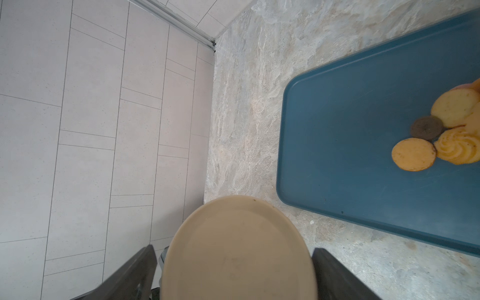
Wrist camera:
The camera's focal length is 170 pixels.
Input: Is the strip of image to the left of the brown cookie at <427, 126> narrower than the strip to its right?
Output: no
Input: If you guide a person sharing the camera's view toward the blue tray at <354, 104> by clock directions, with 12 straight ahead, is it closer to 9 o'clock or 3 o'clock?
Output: 3 o'clock
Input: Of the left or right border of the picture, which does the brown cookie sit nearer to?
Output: right
